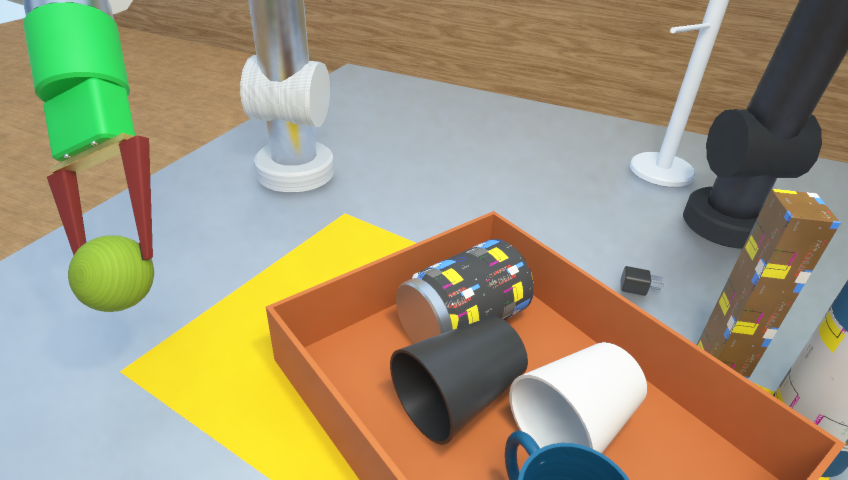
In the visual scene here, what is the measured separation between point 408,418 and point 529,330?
0.18m

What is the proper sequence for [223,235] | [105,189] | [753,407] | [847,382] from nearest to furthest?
[847,382] → [753,407] → [223,235] → [105,189]

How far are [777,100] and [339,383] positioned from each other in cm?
61.0

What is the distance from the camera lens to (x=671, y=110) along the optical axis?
9.498 ft

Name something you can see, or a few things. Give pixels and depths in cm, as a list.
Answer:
- cup (459, 375): 46.2 cm

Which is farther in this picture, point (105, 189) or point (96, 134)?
point (105, 189)

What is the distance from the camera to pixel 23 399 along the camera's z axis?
1.711 feet

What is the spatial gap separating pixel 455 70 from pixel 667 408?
2960mm

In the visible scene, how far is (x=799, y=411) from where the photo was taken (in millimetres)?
478

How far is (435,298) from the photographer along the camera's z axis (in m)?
0.54

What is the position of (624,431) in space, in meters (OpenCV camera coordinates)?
(0.188, 0.179, 0.519)

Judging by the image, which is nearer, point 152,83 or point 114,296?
point 114,296

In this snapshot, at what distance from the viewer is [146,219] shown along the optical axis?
47.2 centimetres

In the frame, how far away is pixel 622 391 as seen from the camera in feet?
1.52

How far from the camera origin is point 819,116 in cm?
264.0

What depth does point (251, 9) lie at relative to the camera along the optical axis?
2.341 ft

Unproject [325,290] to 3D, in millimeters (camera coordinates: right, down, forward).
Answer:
(-100, 51, 562)

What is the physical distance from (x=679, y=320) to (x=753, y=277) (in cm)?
17.2
